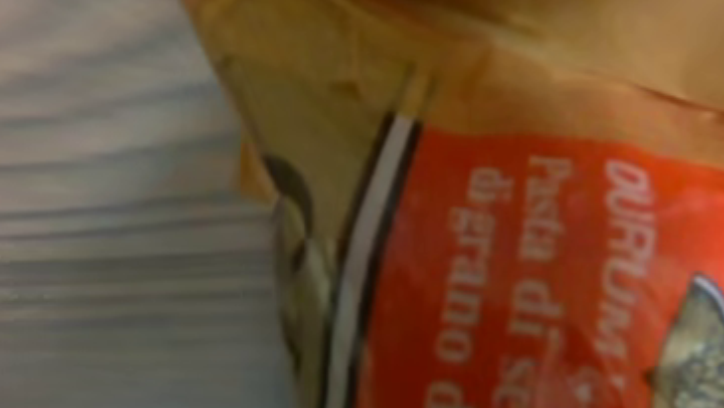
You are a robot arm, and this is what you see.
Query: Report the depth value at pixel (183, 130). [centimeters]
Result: 18.2
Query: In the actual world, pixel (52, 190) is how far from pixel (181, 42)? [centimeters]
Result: 5.3
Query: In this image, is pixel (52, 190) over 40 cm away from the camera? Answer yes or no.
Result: no
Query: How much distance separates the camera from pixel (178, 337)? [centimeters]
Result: 19.1
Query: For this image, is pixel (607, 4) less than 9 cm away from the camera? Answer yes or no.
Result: no
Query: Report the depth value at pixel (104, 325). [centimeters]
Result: 19.0
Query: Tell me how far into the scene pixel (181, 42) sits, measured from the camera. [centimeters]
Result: 17.9
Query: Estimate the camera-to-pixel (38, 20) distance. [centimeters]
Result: 17.8
